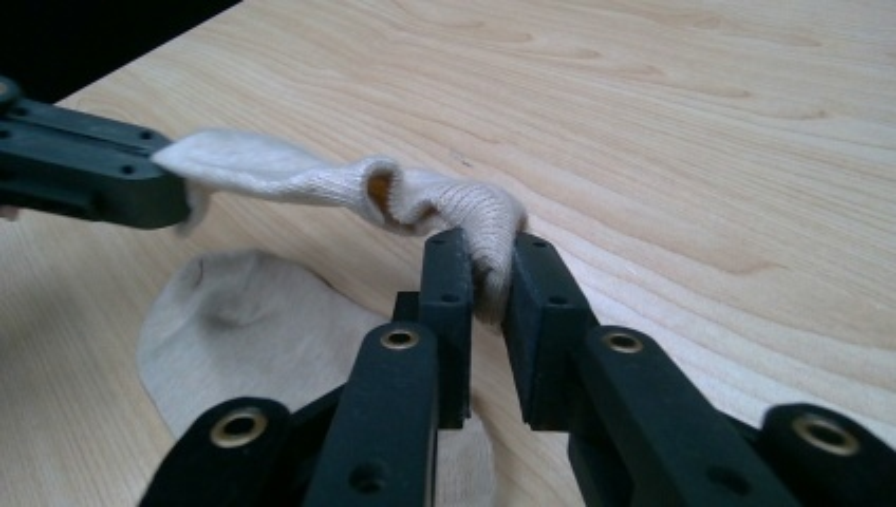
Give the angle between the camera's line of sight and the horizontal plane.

~51°

